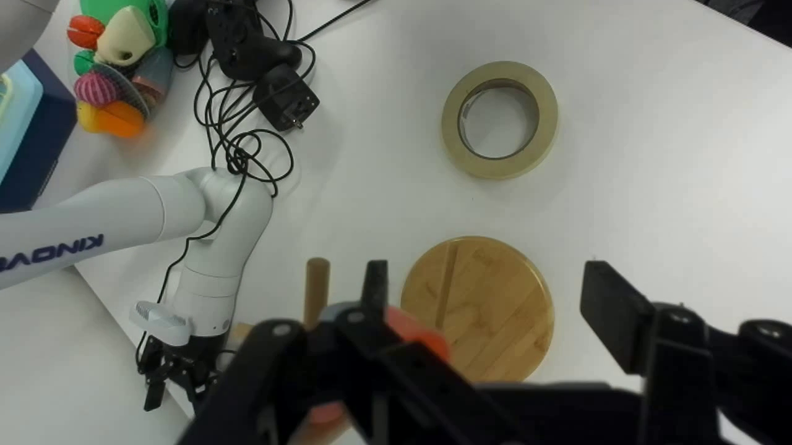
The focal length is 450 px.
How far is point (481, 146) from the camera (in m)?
0.473
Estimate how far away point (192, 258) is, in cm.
53.5
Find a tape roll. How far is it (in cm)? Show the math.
Pixel: (499, 75)
Edges: (499, 61), (499, 178)
Span in pixels = 178 - 61 = 117 px
Physical span ≈ 11.6 cm
Depth = focal length * physical span / span in pixels = 450 * 11.6 / 117 = 44.6 cm
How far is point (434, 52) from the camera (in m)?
0.500
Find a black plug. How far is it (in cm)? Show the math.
Pixel: (287, 107)
Edges: (264, 75), (303, 121)
Span in pixels = sqrt((303 - 264)^2 + (121 - 75)^2) = 60 px
Physical span ≈ 6.7 cm
Depth = focal length * physical span / span in pixels = 450 * 6.7 / 60 = 50.2 cm
